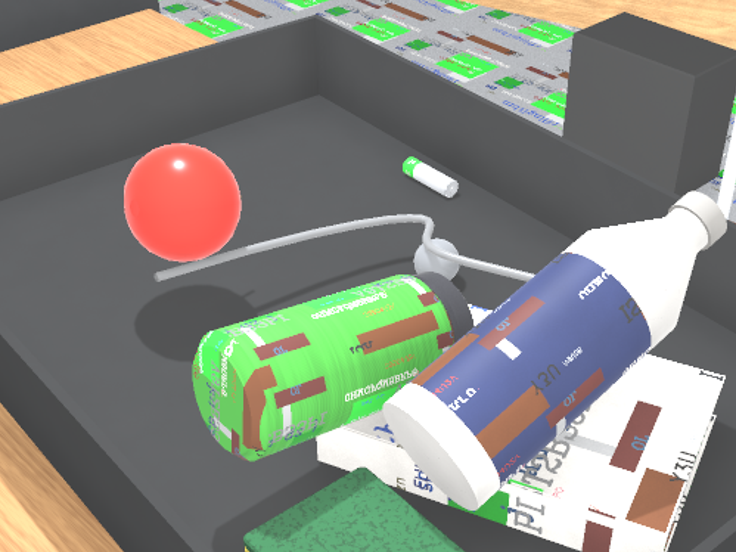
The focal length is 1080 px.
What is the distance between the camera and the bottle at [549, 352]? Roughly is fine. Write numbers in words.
twenty inches
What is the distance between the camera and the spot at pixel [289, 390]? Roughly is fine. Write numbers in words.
twenty inches
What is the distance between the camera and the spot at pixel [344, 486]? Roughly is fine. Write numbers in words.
twenty-one inches
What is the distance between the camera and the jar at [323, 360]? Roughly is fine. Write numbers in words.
twenty inches
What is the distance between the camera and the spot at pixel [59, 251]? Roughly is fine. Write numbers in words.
thirty-one inches
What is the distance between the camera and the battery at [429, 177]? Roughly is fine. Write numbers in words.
thirty-three inches
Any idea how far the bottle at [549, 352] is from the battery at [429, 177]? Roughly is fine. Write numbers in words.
fourteen inches
